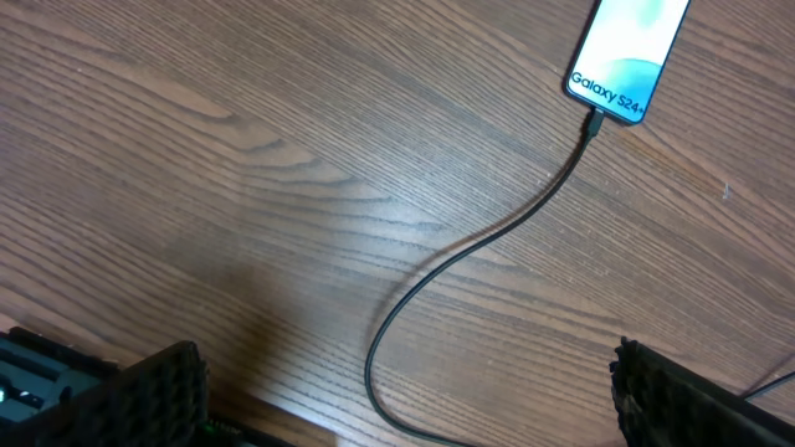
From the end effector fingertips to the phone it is 361 millimeters.
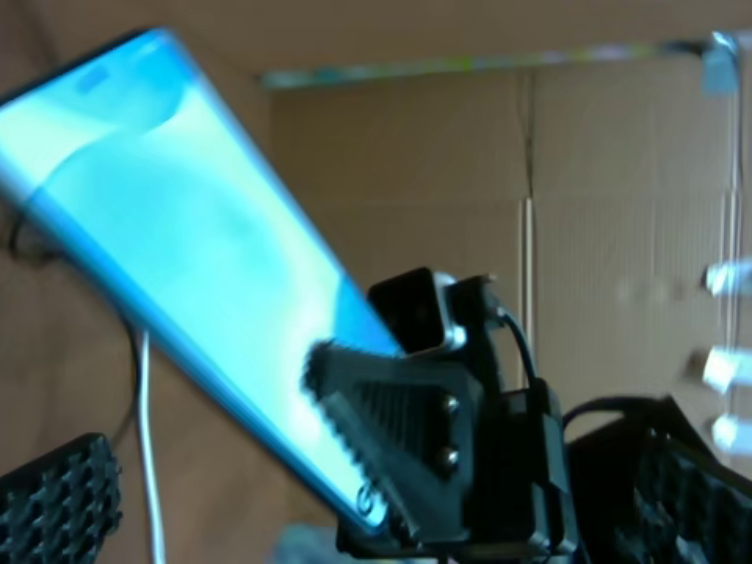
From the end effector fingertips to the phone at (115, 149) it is 91 millimeters.
